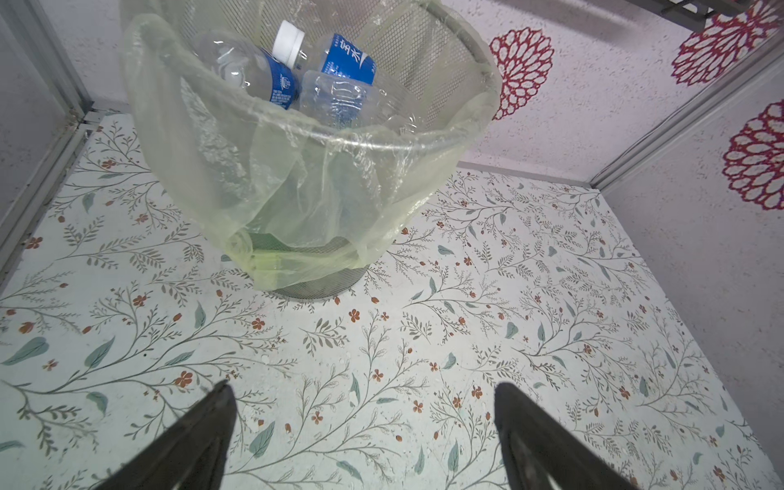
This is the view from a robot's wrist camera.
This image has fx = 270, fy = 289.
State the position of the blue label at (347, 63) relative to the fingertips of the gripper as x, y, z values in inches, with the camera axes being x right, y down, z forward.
(-0.9, -8.0, 6.1)
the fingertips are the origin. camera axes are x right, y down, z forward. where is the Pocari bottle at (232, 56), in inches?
(-4.6, -7.7, 5.2)
